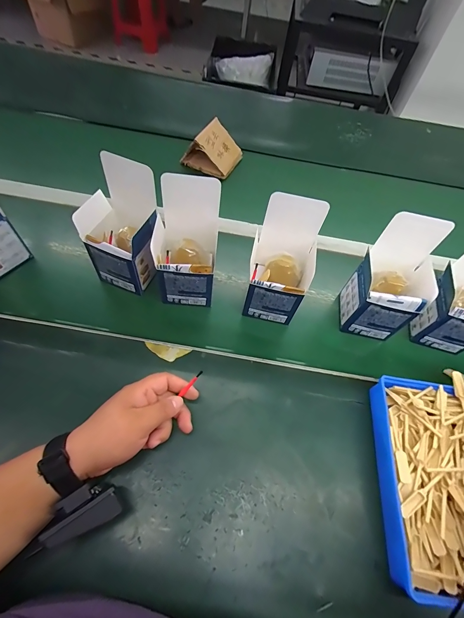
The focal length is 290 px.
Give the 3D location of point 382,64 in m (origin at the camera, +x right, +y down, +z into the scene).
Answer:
(0.848, -1.376, 1.651)

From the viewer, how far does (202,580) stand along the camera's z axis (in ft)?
1.013

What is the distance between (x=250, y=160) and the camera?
0.719 metres

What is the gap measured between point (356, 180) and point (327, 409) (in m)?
0.593

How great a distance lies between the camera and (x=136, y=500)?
34.1 centimetres

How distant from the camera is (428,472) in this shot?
35.1cm

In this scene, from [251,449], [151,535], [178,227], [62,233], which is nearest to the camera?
[151,535]

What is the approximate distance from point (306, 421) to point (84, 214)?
43.2 centimetres

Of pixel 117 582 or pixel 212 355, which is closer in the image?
pixel 117 582

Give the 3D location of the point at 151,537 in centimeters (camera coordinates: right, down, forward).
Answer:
(-8.9, 25.5, 32.6)

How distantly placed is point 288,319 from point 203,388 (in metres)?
0.175

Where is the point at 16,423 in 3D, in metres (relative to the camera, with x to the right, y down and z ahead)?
(-0.292, 0.155, 0.396)

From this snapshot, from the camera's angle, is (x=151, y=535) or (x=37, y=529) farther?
(x=151, y=535)

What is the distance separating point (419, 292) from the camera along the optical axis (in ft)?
1.406

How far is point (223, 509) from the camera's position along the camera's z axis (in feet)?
1.138

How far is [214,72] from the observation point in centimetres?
219.6

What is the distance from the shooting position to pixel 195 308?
496mm

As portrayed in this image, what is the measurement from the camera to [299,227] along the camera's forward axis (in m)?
0.422

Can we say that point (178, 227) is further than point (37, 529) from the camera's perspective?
Yes

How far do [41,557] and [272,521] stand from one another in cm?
24.7

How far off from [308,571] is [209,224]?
1.475 feet

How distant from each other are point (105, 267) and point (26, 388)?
20.2 centimetres

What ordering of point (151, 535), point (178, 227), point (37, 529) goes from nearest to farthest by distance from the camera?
1. point (37, 529)
2. point (151, 535)
3. point (178, 227)
